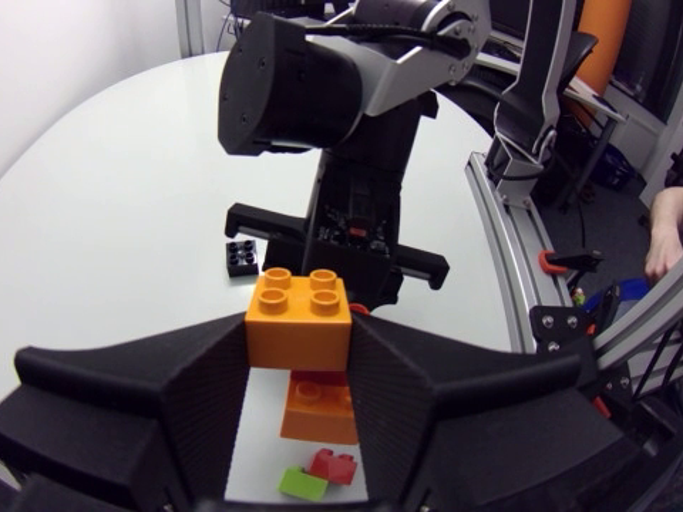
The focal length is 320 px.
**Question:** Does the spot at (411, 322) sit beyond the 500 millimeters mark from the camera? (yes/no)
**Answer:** no

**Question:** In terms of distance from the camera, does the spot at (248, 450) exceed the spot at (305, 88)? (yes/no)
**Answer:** yes

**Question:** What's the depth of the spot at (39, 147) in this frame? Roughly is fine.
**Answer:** approximately 418 millimeters

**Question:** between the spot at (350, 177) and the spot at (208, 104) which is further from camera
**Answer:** the spot at (208, 104)

